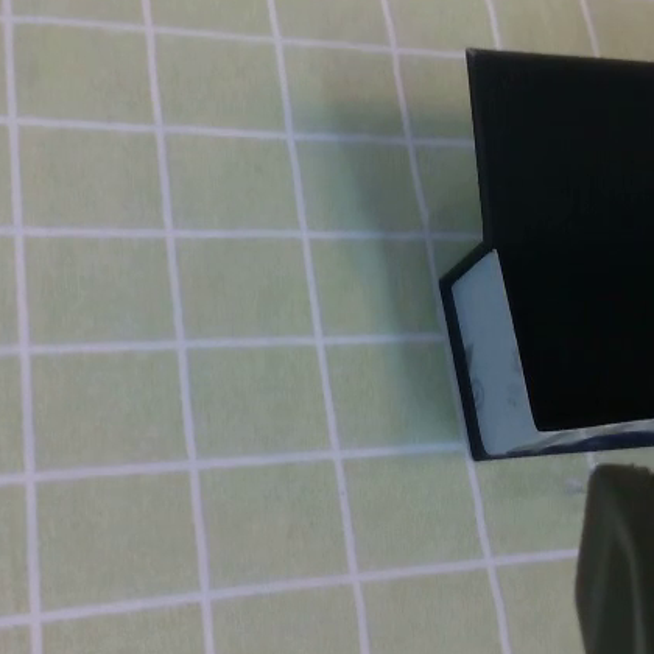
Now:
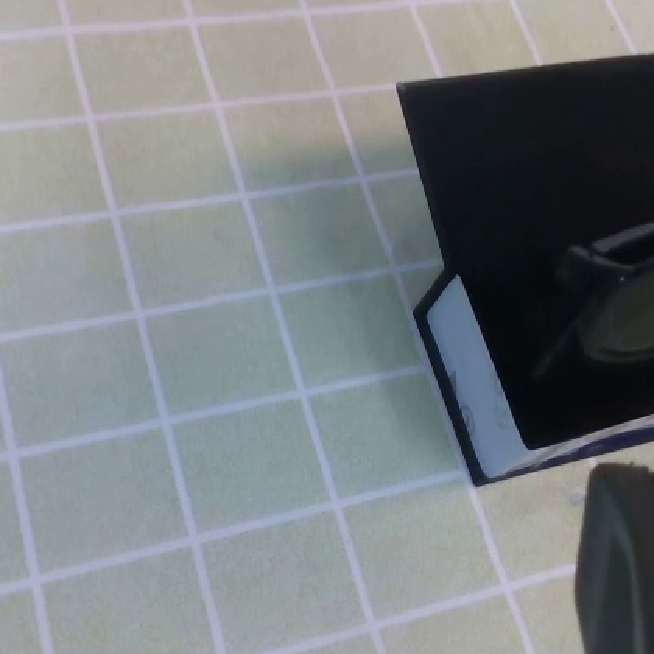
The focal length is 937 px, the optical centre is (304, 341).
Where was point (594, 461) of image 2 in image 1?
[591, 457]
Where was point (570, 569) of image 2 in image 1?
[557, 557]
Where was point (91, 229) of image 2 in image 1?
[134, 140]
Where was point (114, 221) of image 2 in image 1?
[158, 137]
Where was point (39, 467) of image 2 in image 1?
[49, 367]
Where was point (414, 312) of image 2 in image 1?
[441, 281]
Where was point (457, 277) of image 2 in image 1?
[493, 252]
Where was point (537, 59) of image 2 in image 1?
[596, 52]
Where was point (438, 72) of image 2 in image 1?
[500, 48]
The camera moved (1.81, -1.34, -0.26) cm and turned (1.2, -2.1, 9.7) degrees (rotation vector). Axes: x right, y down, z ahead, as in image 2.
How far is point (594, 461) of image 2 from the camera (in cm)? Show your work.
Match in image 1: (591, 457)
Lens distortion: small
Corrected for the turn = (591, 457) rotated by (-1.2, 2.1, -9.7) degrees = (647, 425)
Parallax in x = 647 - 594 = 53 px
Pixels from centre = 647 - 304 = 343 px
Depth = (focal length × move right - pixels from centre × move ahead) / parallax = (937 × 1.81 - 343 × (-0.26)) / 53 = (1695.97 - (-89.18)) / 53 = 1785.15 / 53 = 33.7 cm
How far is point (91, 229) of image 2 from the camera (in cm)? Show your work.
Match in image 1: (134, 140)
Lens distortion: small
Corrected for the turn = (134, 140) rotated by (-1.2, 2.1, -9.7) degrees = (140, 190)
Parallax in x = 140 - 91 = 49 px
Pixels from centre = 140 - 304 = -164 px
Depth = (focal length × move right - pixels from centre × move ahead) / parallax = (937 × 1.81 - (-164) × (-0.26)) / 49 = (1695.97 - 42.64) / 49 = 1653.33 / 49 = 33.7 cm
